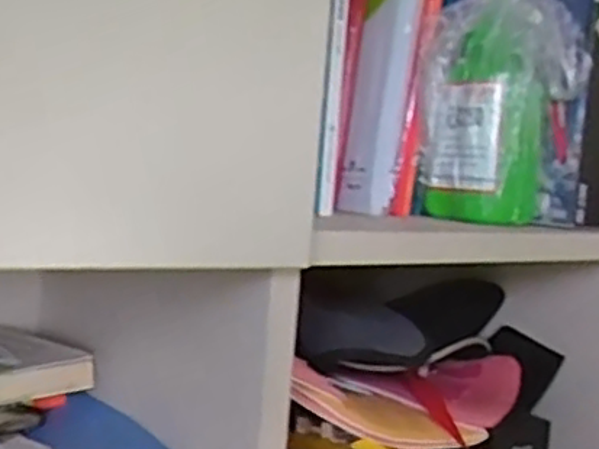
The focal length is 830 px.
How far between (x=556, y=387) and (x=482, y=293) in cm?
9.5

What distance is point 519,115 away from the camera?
58.1 centimetres

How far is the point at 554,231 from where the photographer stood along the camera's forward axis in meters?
0.622

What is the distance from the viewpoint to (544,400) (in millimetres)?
686

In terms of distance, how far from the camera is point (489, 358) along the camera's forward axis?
2.319 ft

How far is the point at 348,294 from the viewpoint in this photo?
707 mm

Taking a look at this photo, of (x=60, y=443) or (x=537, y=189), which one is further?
(x=537, y=189)

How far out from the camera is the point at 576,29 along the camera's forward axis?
1.899 feet

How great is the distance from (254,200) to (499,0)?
272 mm

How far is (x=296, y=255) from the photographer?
0.411 meters

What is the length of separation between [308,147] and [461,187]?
0.227 metres

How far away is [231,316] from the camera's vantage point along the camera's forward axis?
450 mm

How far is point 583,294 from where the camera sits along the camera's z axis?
65.6cm

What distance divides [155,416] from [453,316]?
30.5cm

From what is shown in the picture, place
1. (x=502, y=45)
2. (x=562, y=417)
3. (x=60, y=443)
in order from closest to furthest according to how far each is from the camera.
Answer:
(x=60, y=443)
(x=502, y=45)
(x=562, y=417)

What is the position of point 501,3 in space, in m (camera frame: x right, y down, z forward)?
(0.140, -0.154, 0.583)

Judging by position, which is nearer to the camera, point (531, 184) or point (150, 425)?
point (150, 425)

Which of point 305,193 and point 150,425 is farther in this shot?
point 150,425

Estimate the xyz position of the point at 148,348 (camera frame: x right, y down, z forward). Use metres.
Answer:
(-0.095, 0.078, 0.522)

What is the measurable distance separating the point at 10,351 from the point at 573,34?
442 mm

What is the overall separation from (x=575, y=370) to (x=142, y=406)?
352 mm

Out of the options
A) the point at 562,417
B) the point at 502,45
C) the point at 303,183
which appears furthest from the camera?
the point at 562,417

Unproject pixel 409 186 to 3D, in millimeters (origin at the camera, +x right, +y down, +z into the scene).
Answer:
(82, -29, 620)
